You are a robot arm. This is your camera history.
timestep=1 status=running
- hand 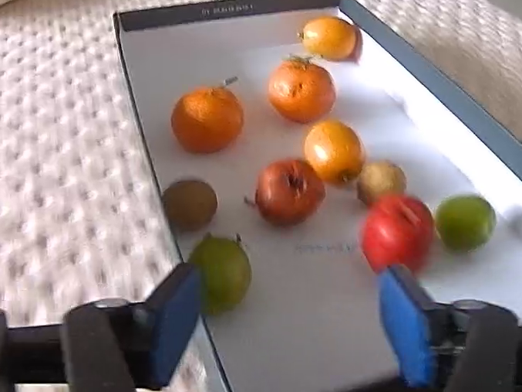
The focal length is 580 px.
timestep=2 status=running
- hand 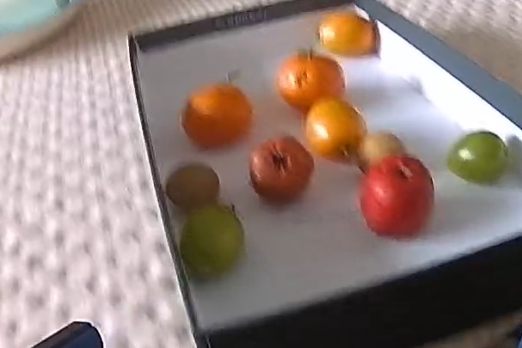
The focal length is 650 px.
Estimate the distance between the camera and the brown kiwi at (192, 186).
30.3 cm.
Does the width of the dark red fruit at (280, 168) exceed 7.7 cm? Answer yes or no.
No.
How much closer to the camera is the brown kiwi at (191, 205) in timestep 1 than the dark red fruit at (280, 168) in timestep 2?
4.0 cm.
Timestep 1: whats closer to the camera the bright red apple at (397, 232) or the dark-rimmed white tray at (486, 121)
The bright red apple.
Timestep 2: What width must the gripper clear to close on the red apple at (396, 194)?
3.3 cm.
